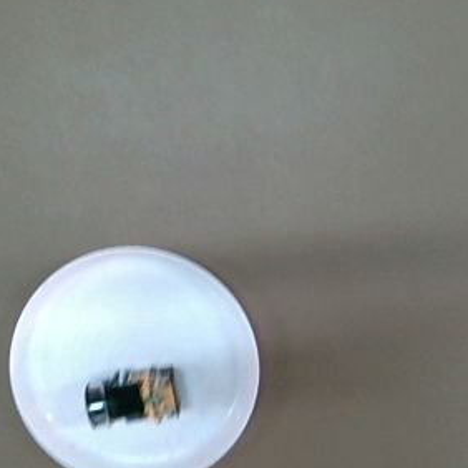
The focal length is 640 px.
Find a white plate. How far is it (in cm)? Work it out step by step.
Pixel: (117, 309)
Edges: (10, 368), (258, 368)
Size in the image = 258 - 10 = 248 px
Physical size ~ 18.5 cm
Depth = focal length * physical size / size in the image = 640 * 18.5 / 248 = 47.7 cm
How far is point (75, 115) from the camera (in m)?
0.459
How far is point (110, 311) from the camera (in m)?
0.482
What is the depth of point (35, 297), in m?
0.466
